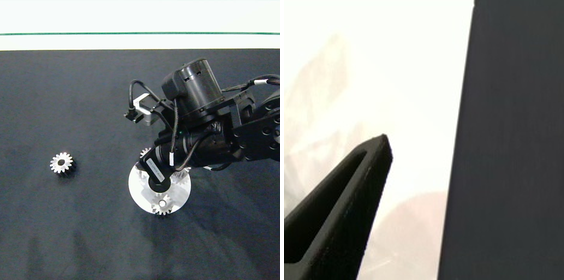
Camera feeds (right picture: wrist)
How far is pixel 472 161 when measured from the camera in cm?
53.8

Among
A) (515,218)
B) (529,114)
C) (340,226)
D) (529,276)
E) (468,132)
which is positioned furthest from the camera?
(468,132)

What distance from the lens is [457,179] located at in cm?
53.7

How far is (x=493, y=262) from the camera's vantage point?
459 mm

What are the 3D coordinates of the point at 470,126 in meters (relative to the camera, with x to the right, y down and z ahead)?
(0.069, -0.019, 0.564)

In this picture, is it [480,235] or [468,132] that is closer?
[480,235]

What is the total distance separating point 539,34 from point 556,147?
195 mm

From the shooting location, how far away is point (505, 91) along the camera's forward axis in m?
0.56

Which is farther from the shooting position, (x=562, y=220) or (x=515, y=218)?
(x=515, y=218)

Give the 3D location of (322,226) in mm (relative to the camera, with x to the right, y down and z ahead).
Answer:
(-23, 20, 96)

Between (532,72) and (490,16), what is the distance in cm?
14.8

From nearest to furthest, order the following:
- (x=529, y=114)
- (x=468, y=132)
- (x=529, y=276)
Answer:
1. (x=529, y=276)
2. (x=529, y=114)
3. (x=468, y=132)

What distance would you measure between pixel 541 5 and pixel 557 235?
0.37 m

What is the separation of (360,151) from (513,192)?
15.68 inches

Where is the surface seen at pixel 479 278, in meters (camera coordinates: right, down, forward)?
(0.066, 0.167, 0.459)

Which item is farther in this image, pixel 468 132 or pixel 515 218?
pixel 468 132

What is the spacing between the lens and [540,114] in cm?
51.6

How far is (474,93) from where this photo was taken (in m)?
0.59

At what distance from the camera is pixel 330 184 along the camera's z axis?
10.3 centimetres

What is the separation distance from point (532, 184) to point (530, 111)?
109mm

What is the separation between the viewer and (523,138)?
0.51m

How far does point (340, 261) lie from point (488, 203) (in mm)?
423

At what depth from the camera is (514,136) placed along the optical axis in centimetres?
52.2
